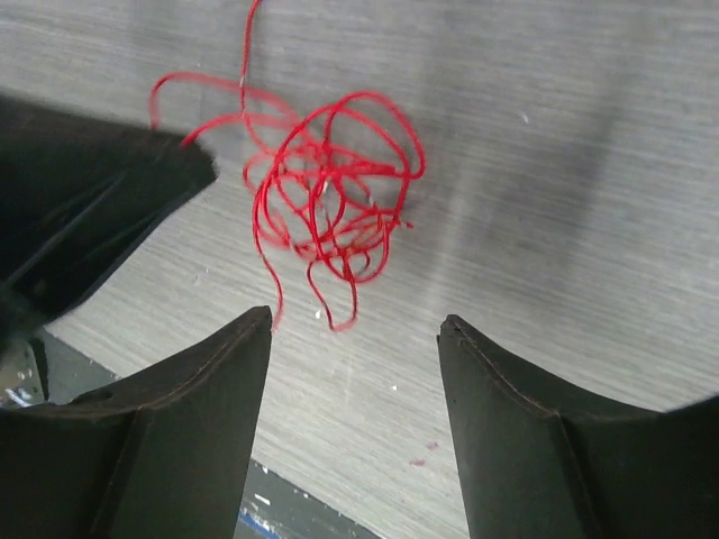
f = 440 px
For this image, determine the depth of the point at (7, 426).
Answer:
approx. 4.3 centimeters
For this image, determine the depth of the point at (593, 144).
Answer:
approx. 13.3 centimeters
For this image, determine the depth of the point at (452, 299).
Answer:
approx. 17.4 centimeters
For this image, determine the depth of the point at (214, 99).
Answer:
approx. 19.2 centimeters
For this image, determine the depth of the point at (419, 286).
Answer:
approx. 17.8 centimeters
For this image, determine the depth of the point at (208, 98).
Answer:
approx. 19.4 centimeters
